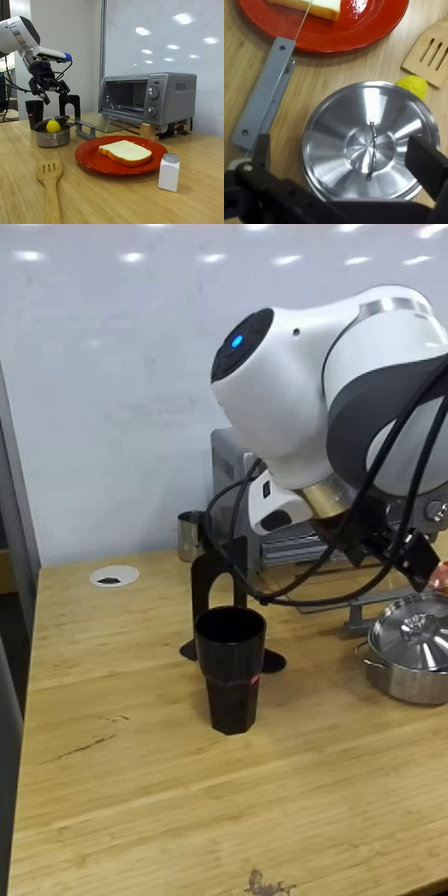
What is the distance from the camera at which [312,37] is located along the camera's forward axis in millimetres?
337

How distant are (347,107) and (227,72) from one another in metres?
0.18

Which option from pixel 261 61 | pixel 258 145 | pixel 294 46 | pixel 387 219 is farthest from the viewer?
pixel 261 61

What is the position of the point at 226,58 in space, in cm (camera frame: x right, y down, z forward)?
(-14.7, -7.3, 32.2)

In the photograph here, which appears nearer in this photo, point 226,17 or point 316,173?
point 316,173

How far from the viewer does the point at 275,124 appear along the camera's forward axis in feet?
0.99

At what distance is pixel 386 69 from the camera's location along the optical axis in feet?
1.18

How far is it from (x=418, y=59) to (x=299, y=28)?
0.17 metres

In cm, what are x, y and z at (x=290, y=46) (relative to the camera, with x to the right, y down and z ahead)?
(-5.1, -7.3, 27.4)

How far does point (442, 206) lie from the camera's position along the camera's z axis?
0.09 m

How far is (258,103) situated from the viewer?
0.24 meters

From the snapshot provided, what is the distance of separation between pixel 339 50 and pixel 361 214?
26.8cm

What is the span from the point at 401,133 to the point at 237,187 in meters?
0.16

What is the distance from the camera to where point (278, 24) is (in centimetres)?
32.9

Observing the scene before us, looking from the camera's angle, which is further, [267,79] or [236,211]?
[267,79]

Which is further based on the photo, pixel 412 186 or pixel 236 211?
pixel 412 186

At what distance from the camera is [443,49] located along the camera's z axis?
385 millimetres

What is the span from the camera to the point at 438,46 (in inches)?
15.34

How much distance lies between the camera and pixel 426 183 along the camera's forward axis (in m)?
0.15

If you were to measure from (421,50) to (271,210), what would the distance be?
13.50 inches

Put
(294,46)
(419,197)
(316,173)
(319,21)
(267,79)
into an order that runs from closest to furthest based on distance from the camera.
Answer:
(316,173) → (267,79) → (294,46) → (419,197) → (319,21)

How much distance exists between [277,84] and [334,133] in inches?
3.12

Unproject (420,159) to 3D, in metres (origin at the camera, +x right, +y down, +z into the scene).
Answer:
(0.047, 0.027, 0.154)
